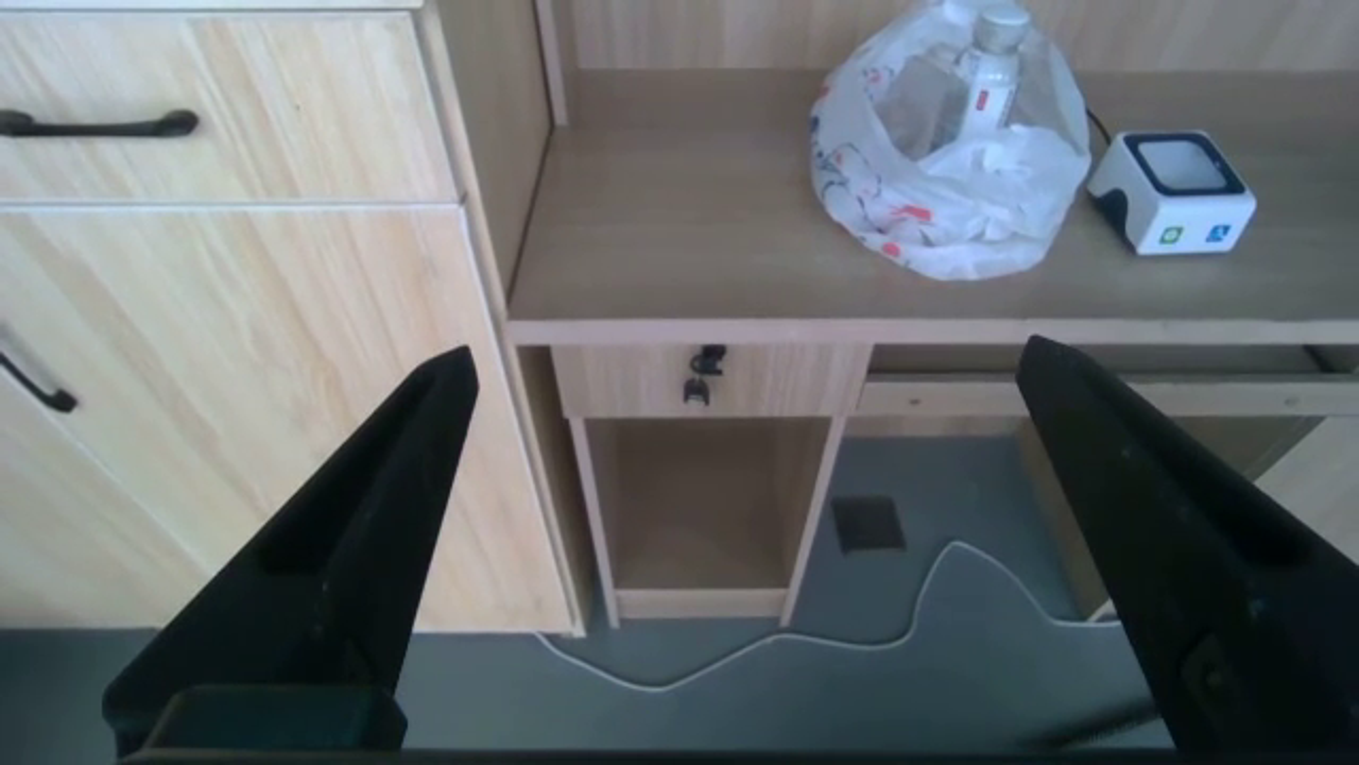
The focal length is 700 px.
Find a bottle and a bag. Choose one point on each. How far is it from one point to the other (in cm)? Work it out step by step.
Bottle: at (979, 98), depth ~ 49.6 cm
Bag: at (956, 209), depth ~ 51.3 cm
Difference across the image ~ 7.6 cm
Depth difference = 51.3 - 49.6 = 1.7 cm
Distance = sqrt(difference across the image**2 + depth difference**2) = sqrt(7.6**2 + 1.7**2) = 7.8 cm
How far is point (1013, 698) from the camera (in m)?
0.930
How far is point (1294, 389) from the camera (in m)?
0.607
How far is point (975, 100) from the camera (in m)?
0.498
